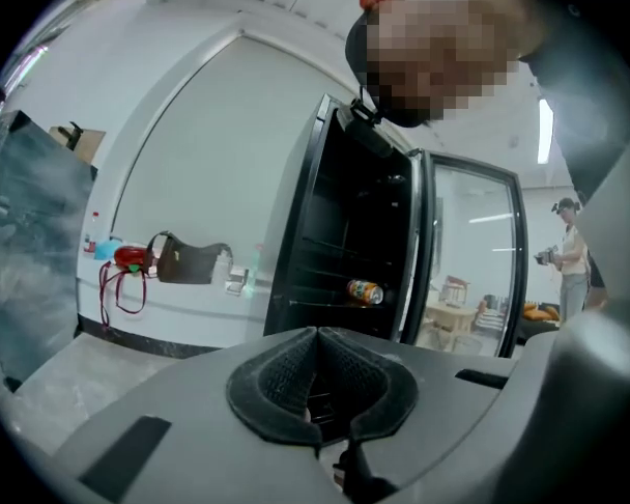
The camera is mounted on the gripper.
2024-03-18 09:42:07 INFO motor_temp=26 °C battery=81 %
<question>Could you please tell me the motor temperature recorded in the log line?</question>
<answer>26 °C</answer>
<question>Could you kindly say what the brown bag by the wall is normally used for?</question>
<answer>Carrying personal belongings</answer>
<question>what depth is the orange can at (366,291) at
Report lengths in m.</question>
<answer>About 0.447 m.</answer>
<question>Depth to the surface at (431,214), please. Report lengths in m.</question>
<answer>About 0.379 m.</answer>
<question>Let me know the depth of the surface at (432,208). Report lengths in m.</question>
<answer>About 0.380 m.</answer>
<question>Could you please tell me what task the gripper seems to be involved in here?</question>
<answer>Reaching into an open fridge</answer>
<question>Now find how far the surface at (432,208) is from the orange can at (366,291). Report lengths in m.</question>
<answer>About 0.313 m.</answer>
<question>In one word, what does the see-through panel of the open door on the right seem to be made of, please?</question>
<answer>Glass</answer>
